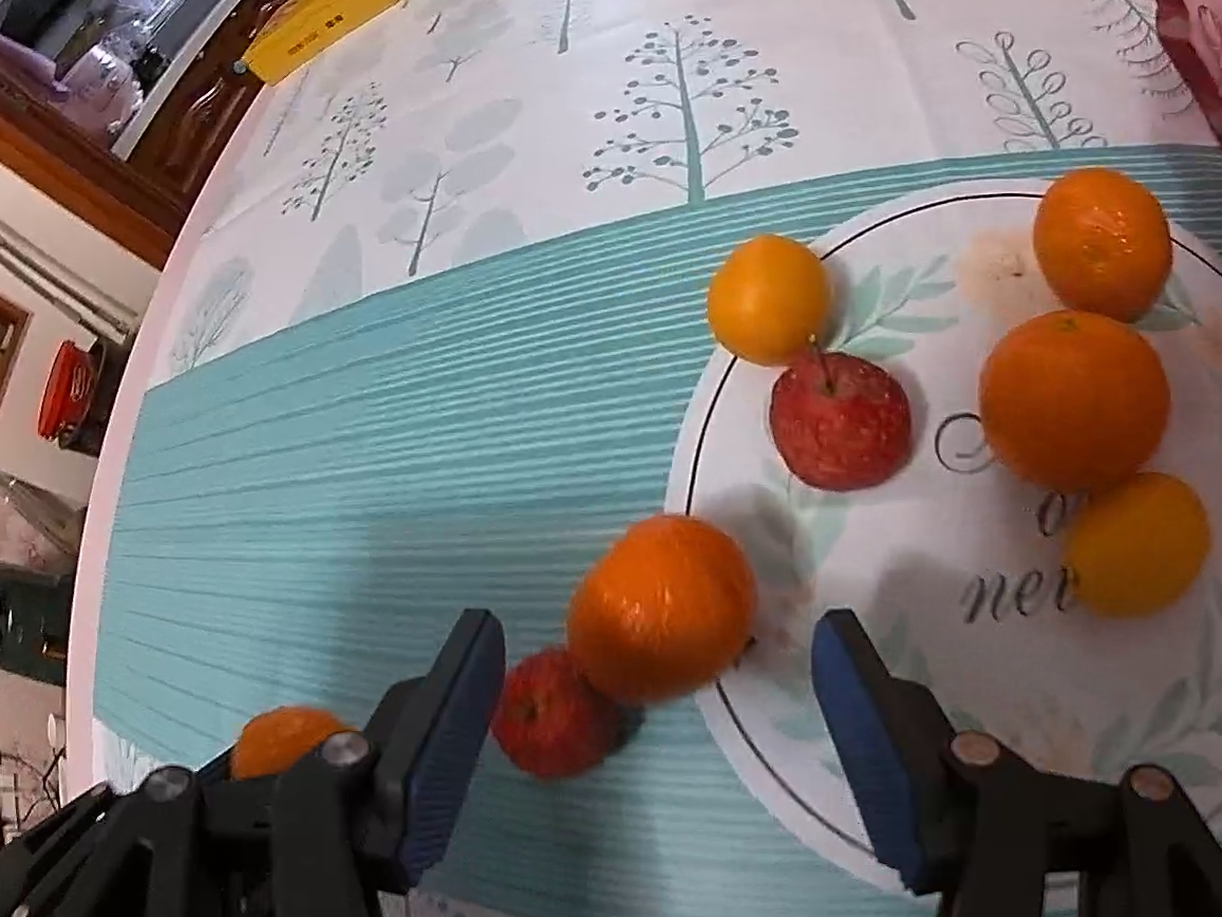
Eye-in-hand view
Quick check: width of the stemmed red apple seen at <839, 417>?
0.036 meters.
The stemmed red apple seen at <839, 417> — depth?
0.142 meters.
